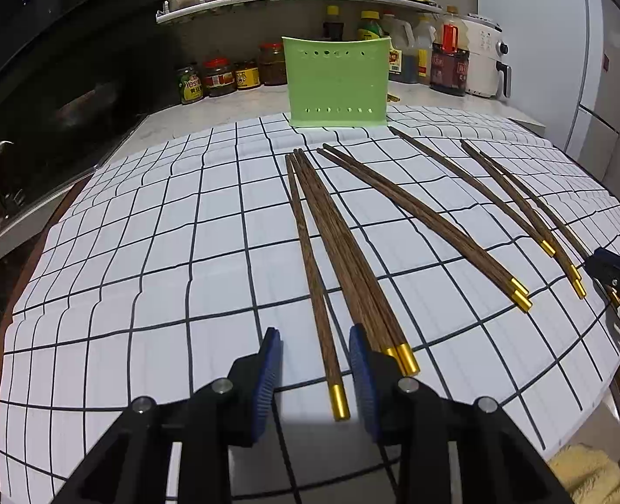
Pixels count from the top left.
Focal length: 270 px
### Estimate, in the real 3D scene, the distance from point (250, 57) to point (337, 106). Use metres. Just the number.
0.534

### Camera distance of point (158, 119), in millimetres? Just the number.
570

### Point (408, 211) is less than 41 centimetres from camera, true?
yes

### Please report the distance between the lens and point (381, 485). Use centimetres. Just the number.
7.5

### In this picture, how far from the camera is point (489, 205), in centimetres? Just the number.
20.1

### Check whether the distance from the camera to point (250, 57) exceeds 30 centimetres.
yes

